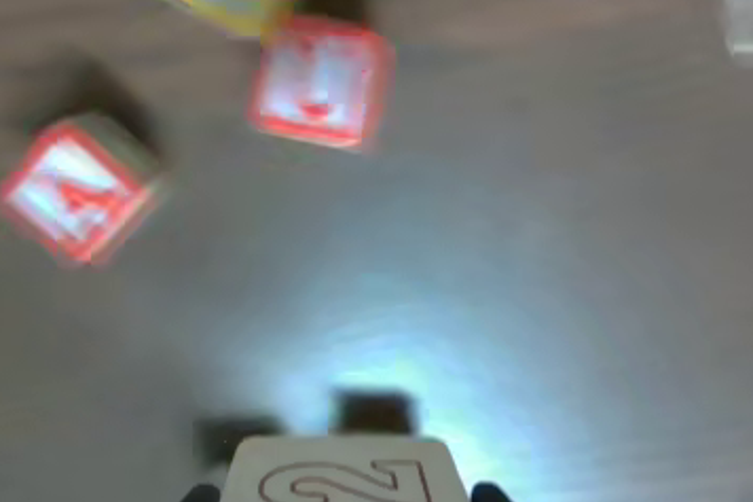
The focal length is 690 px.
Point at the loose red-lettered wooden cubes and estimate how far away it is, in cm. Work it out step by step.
Location: (85, 187)
Opposite edges: (42, 242), (125, 132)
Size in pixels = √((125 - 42)² + (242 - 132)²) = 138 px
Physical size ≈ 4.1 cm
Depth = focal length × physical size / size in pixels = 690 × 4.1 / 138 = 20.5 cm
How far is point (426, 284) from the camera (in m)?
0.229
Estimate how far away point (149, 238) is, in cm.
22.4
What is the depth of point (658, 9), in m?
0.201
